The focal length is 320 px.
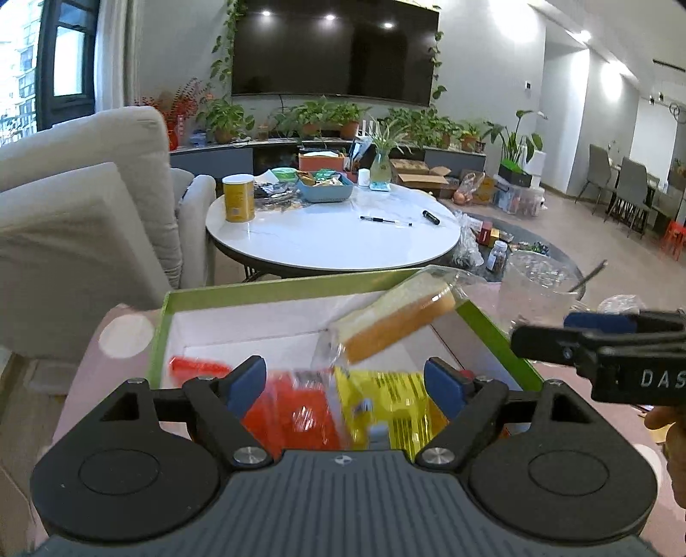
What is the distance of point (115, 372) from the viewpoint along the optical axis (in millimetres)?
251

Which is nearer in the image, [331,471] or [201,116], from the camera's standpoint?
[331,471]

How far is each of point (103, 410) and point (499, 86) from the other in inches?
133.15

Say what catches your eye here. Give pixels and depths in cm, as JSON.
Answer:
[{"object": "pink table", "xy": [124, 330], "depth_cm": 29.8}, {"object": "green-rimmed box", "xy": [275, 288], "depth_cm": 28.7}, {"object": "red snack packet", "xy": [296, 416], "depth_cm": 18.0}, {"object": "yellow snack packet", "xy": [386, 407], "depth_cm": 20.1}]

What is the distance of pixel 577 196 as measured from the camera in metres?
3.449

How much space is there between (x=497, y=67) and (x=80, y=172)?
3.266m

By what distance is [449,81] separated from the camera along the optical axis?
223.7 centimetres

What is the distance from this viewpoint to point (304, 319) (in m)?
0.312

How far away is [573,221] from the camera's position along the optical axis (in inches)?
107.07

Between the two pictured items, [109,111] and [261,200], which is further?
[261,200]

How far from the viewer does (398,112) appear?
2.250m

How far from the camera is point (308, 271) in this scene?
63.7cm

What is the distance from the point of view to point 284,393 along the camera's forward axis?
186 mm

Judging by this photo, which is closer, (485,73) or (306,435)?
(306,435)

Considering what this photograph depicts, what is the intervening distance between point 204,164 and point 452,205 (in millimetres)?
1865

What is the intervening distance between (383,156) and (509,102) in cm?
240.5

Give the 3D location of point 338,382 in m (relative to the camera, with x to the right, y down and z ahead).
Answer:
(-0.004, 0.068, 0.223)

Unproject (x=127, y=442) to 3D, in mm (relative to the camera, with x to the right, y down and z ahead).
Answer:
(-49, 35, 55)
